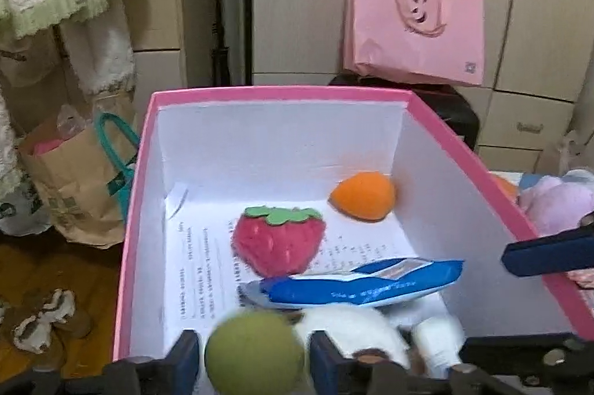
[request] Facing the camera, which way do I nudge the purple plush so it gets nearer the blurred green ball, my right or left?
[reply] right
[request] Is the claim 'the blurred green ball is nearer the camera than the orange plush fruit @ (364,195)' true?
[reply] yes
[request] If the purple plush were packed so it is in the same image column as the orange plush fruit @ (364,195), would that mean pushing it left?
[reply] yes
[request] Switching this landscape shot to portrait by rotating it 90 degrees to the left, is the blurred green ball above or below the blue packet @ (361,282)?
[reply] below
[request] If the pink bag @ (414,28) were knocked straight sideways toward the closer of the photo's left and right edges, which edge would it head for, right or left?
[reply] right
